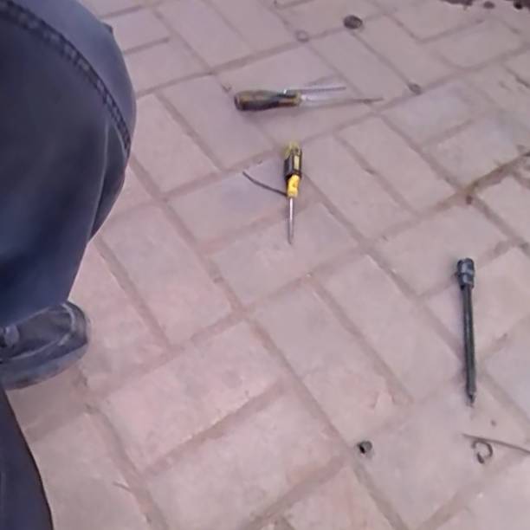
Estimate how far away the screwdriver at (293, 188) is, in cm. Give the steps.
Opposite edges: (292, 144), (292, 243)
True size across the view: about 13.3 cm
Size in pixels = 243 - 144 = 99 px
Focal length: about 550 px
Depth = focal length * true size / size in pixels = 550 * 13.3 / 99 = 73.9 cm
